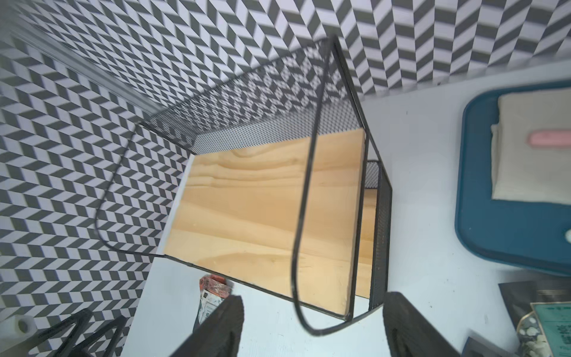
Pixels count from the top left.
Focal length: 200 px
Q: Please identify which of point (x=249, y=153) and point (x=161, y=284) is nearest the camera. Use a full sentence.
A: Comparing point (x=249, y=153) and point (x=161, y=284), the smaller distance from the camera belongs to point (x=249, y=153).
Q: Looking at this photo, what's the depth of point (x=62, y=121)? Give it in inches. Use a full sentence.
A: The estimated depth of point (x=62, y=121) from the camera is 20.1 inches.
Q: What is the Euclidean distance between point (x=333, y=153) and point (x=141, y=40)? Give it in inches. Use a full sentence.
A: Measured in 3D, the distance from point (x=333, y=153) to point (x=141, y=40) is 20.1 inches.
